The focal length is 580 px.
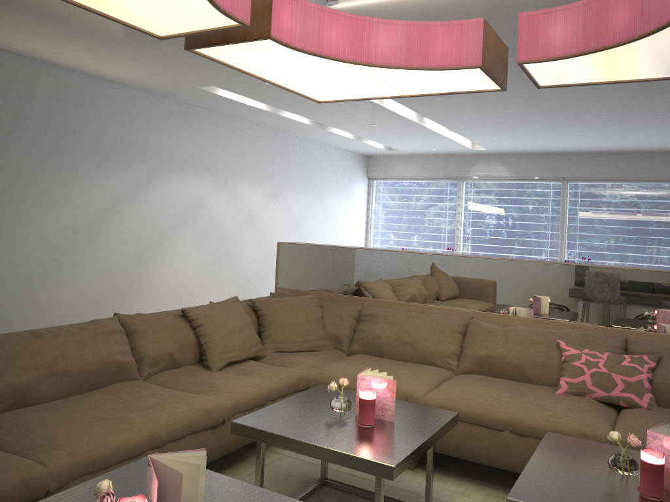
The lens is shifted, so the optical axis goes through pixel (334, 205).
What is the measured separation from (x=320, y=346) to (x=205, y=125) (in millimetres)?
4428

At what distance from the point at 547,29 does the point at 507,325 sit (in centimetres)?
171

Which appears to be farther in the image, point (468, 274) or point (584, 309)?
point (468, 274)

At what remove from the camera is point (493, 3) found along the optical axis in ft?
11.1

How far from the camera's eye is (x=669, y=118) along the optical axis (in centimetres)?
629

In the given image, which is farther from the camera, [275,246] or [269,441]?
[275,246]

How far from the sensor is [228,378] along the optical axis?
275 centimetres

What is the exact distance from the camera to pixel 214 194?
7.36 meters

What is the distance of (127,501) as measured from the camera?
127 centimetres

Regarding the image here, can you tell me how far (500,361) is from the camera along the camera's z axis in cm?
300

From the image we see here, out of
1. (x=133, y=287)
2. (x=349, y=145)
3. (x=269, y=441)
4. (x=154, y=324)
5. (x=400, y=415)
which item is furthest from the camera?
(x=349, y=145)

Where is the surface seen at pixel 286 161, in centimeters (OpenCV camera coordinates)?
(-73, -66, 875)

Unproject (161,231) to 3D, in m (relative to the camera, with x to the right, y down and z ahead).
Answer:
(-1.98, 0.29, 6.61)

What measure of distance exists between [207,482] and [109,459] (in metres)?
0.52

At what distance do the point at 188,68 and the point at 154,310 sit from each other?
9.36 ft

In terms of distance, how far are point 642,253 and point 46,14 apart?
8.56m

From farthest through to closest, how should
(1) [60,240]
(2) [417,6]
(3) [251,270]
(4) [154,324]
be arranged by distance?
(3) [251,270]
(1) [60,240]
(2) [417,6]
(4) [154,324]

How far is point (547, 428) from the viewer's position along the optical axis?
2431 mm

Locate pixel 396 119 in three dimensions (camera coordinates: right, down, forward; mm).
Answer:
(760, -1072, 7182)

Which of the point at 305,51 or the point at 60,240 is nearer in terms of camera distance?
the point at 305,51

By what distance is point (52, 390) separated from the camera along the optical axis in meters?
2.28

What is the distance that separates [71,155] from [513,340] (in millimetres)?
4476

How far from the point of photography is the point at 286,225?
8784 millimetres
